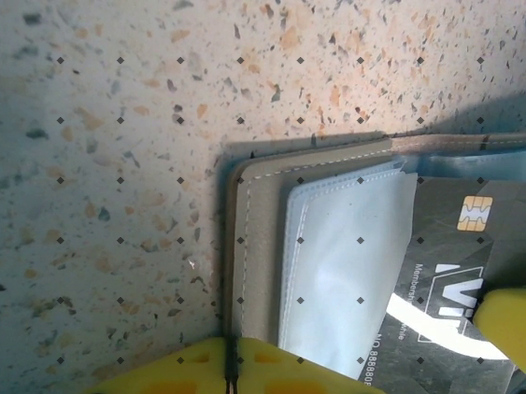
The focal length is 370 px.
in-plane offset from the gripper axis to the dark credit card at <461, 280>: 3 inches to the right / 0 inches up
